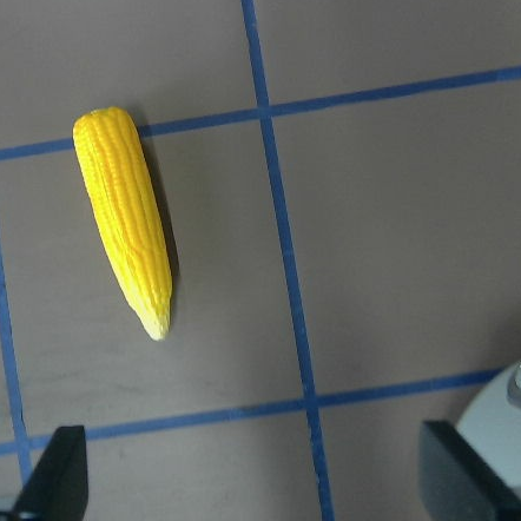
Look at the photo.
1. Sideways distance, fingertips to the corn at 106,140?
left 8.7 cm
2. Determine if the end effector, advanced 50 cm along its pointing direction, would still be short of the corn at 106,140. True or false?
false
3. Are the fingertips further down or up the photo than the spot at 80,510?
up
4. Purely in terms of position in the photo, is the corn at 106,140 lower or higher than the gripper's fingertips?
higher
